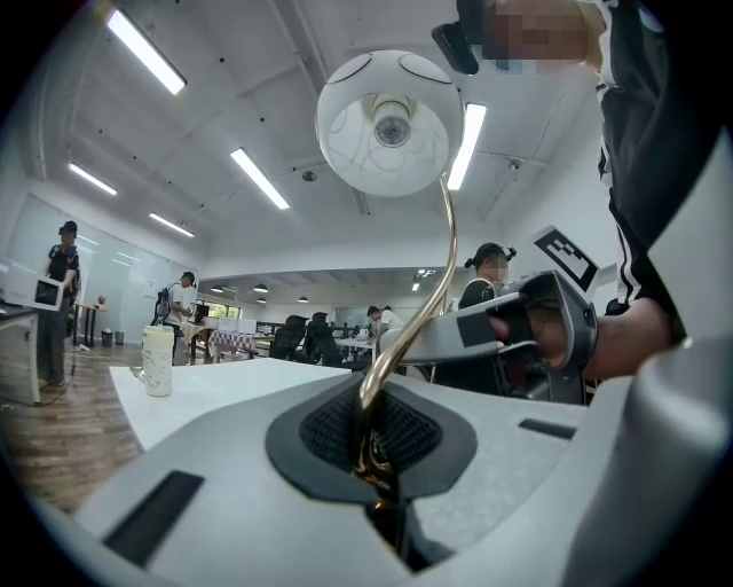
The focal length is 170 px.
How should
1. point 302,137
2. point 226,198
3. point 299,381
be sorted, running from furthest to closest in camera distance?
point 226,198 → point 302,137 → point 299,381

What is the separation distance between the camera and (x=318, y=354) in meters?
2.584

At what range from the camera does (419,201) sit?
10.070ft

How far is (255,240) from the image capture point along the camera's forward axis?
12.798ft

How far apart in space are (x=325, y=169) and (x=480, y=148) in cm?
239.0

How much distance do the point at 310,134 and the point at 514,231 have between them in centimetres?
367.4

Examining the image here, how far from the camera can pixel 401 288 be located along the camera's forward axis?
5143 millimetres

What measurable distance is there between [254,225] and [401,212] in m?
3.741

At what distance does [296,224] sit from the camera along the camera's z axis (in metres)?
3.744

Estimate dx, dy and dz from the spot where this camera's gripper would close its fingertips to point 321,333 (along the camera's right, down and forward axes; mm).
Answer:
(-682, 583, 2430)

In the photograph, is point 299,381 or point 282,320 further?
point 282,320

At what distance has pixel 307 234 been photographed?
11.933 ft

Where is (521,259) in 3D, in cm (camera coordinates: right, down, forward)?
(262.5, -53.0, 231.1)

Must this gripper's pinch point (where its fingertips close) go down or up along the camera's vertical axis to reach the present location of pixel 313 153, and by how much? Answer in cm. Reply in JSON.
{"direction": "up", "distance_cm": 219.9}

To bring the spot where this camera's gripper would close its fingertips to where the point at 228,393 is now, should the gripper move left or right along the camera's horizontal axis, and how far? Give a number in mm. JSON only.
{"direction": "left", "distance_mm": 440}

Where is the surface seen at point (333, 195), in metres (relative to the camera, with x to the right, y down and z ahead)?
(-0.632, -1.904, 3.157)

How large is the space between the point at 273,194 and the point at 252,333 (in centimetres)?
221.7

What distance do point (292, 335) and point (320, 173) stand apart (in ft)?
8.701

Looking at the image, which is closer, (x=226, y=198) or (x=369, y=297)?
(x=226, y=198)

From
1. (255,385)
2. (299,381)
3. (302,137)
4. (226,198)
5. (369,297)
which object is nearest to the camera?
(255,385)

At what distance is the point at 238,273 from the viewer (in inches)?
150.32

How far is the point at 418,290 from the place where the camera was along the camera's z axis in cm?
505.4

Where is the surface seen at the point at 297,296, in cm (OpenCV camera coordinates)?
(-226.8, 17.3, 550.7)

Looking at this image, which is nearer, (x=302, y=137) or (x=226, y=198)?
(x=302, y=137)

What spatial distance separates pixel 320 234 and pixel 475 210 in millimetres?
3287

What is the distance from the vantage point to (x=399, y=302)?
5111 mm

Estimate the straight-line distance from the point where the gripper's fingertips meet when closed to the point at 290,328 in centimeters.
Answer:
199.2
